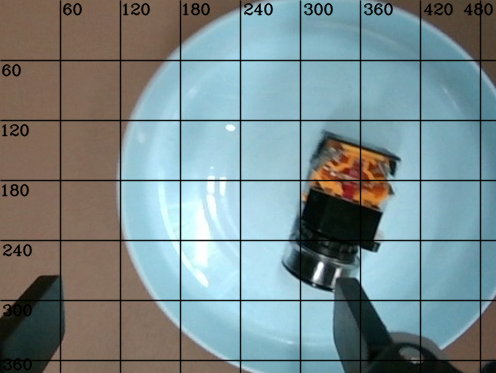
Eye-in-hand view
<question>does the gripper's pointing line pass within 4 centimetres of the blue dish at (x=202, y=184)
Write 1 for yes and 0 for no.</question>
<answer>1</answer>
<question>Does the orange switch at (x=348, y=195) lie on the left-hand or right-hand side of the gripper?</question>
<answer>right</answer>
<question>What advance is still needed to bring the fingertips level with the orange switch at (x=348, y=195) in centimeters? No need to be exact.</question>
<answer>roughly 4 centimetres</answer>
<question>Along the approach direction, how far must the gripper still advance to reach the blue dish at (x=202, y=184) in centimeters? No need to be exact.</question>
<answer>roughly 7 centimetres</answer>
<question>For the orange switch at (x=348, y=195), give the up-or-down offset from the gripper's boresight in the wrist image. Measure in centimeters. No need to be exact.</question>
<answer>up by 3 centimetres</answer>
